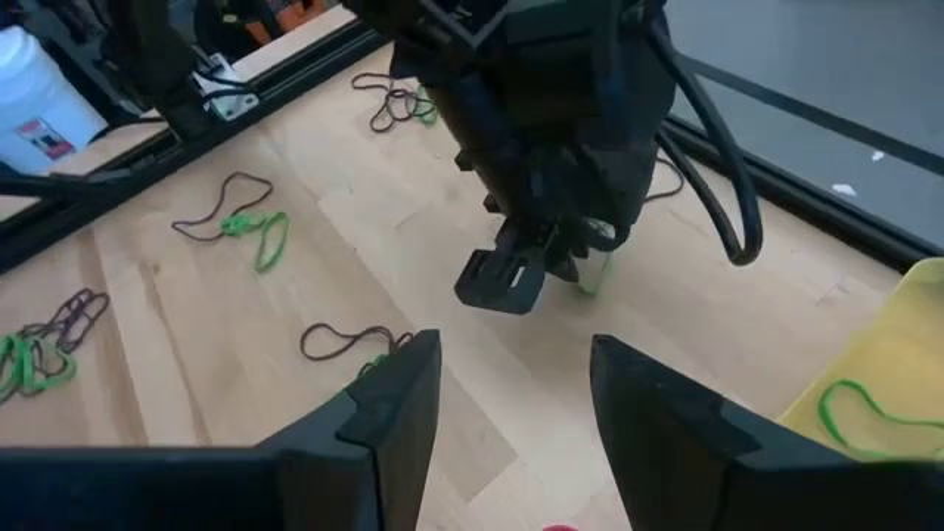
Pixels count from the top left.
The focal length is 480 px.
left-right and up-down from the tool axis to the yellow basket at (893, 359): 0.269 m to the right, 0.112 m down
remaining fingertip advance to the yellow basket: 0.179 m
